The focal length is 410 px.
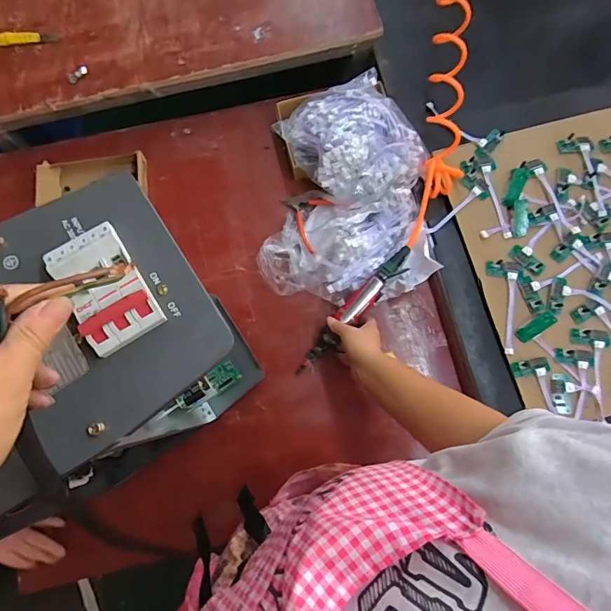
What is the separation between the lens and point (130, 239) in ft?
1.10

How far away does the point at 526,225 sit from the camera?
2.318ft

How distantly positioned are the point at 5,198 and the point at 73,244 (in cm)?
66.7

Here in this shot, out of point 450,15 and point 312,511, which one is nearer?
point 312,511

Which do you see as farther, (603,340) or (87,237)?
(603,340)

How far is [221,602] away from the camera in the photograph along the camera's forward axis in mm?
292

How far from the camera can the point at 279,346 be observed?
0.74 m

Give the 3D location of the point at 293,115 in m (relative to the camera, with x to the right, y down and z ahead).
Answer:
(-0.022, -0.353, 0.769)

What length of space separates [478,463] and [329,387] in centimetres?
48.0

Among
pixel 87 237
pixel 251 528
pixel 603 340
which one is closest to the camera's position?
pixel 87 237

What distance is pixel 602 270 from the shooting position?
69.9 centimetres

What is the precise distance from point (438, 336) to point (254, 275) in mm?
355

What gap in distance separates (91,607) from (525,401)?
4.506 feet

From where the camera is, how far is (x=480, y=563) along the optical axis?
215 millimetres

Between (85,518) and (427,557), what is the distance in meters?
0.60

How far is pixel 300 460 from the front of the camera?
0.70 m

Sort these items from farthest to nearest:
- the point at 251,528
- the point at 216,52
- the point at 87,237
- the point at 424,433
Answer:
1. the point at 216,52
2. the point at 424,433
3. the point at 251,528
4. the point at 87,237

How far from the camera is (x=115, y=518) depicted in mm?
643

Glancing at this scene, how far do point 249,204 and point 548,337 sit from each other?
57.6 centimetres

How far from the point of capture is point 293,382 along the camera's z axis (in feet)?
2.41

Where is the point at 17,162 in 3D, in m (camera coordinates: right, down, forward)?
(-0.567, -0.282, 0.814)

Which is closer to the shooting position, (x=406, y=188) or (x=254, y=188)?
(x=406, y=188)

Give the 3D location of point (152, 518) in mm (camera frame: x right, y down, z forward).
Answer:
(-244, 340, 659)
